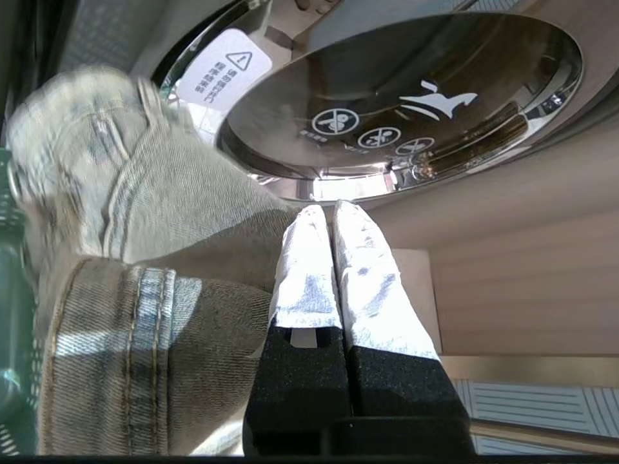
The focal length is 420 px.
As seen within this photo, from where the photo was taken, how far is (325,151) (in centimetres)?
56.5

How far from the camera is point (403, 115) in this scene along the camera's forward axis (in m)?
0.492

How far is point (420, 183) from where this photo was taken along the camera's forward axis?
2.328 feet

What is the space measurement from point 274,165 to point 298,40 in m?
0.299

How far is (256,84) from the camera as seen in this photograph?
0.377 metres

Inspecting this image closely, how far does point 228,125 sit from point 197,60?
13.2 centimetres

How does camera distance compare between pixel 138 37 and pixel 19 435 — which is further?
pixel 19 435

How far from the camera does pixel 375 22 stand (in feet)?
1.064

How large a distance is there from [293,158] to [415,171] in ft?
0.706

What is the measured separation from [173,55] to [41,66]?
0.518ft

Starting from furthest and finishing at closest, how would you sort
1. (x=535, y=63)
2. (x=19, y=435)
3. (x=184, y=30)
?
(x=19, y=435) → (x=535, y=63) → (x=184, y=30)

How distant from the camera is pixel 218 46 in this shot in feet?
1.082

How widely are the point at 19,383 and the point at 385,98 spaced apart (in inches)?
28.79

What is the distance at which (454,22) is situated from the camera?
0.350 metres

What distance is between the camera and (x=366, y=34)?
33.9cm

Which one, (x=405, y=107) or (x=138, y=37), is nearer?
(x=138, y=37)

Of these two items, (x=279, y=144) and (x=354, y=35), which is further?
(x=279, y=144)

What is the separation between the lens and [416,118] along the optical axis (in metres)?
0.505

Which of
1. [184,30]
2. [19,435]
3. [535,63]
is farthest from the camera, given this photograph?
[19,435]

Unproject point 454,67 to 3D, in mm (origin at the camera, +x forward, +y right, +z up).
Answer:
(417, 144, 163)

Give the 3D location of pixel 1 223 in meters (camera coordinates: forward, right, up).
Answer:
(0.673, -0.513, 0.015)

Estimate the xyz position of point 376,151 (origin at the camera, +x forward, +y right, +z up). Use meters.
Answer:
(0.577, 0.091, 0.111)

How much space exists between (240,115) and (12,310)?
570 mm
